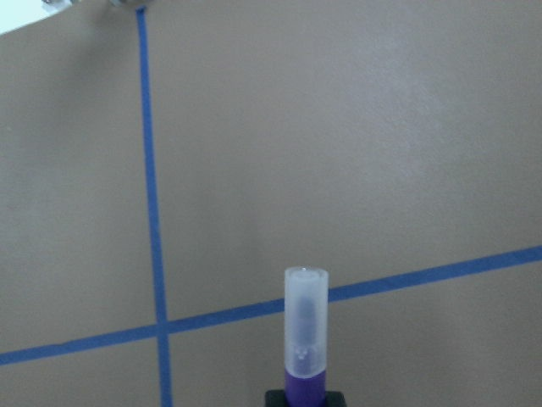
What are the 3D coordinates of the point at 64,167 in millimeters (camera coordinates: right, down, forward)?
(-213, -36, 404)

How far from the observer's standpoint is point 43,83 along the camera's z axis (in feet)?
1.498

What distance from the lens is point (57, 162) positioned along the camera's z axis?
409 mm

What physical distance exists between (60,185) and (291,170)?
0.784 ft

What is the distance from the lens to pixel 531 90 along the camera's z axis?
31.7cm

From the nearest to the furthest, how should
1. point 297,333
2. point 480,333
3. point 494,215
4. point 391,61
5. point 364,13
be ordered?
point 297,333, point 480,333, point 494,215, point 391,61, point 364,13

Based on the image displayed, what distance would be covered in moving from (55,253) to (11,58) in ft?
0.932

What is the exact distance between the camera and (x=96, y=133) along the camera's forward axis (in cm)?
41.0

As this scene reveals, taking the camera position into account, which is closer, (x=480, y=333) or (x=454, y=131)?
(x=480, y=333)

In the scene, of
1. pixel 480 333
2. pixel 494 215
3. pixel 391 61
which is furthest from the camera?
pixel 391 61

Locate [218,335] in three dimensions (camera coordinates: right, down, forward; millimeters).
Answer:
(-41, 104, 306)

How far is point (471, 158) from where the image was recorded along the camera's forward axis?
1.014ft

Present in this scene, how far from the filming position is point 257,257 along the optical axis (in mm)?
322

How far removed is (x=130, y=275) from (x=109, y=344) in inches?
2.28

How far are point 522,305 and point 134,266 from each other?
0.994ft

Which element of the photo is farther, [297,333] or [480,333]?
[480,333]

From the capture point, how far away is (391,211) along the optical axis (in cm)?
30.9

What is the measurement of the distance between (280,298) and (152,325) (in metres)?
0.110

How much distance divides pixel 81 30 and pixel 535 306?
537 millimetres

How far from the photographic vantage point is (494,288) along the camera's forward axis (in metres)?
0.273

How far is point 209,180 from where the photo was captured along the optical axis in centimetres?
35.8

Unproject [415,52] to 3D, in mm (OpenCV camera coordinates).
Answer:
(131, -136, 355)

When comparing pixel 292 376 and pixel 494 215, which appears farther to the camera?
pixel 494 215
